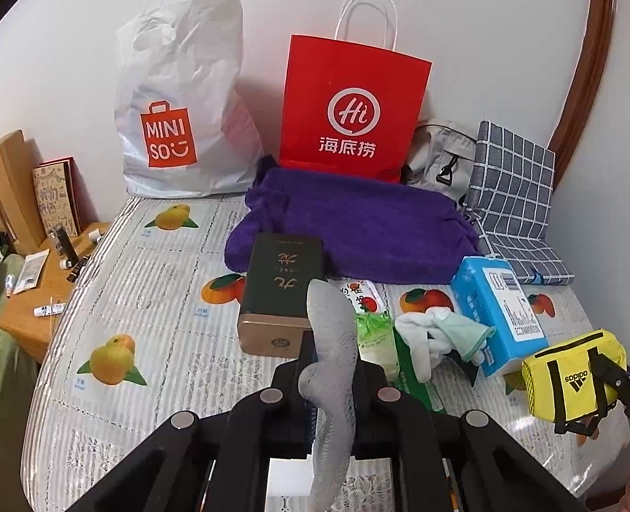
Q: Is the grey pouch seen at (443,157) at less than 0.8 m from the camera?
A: yes
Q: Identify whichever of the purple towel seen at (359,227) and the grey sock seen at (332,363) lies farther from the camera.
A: I'd go with the purple towel.
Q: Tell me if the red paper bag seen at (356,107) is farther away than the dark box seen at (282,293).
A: yes
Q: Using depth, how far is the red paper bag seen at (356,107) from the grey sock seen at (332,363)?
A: Best guess: 0.429 m.
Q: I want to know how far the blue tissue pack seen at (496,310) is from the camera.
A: It's about 0.286 m away.
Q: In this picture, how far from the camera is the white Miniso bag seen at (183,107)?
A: Estimated at 0.314 m.
